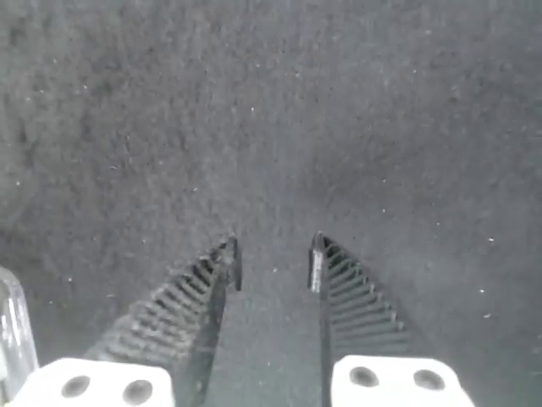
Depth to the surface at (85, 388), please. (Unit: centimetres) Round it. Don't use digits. eight centimetres
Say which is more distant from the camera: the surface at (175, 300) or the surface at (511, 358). the surface at (511, 358)
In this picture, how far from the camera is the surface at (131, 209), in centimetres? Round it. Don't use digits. sixteen centimetres
